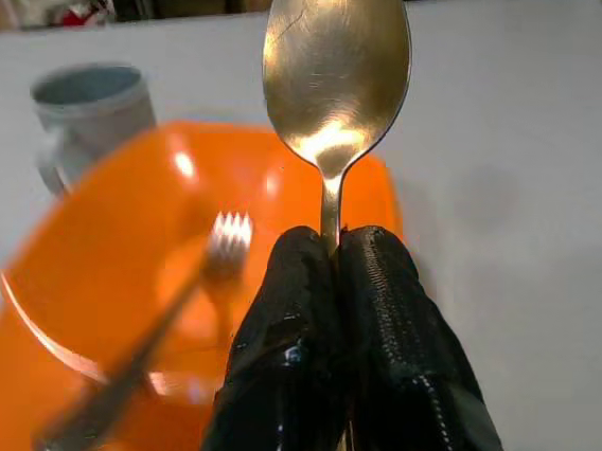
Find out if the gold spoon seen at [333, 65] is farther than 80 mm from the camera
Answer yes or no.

yes

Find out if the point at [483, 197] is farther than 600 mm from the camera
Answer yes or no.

no

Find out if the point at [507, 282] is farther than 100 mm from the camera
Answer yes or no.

yes

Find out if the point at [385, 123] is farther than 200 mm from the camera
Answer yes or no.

no

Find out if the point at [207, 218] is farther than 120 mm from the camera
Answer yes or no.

yes

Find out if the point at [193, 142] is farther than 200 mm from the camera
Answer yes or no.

yes

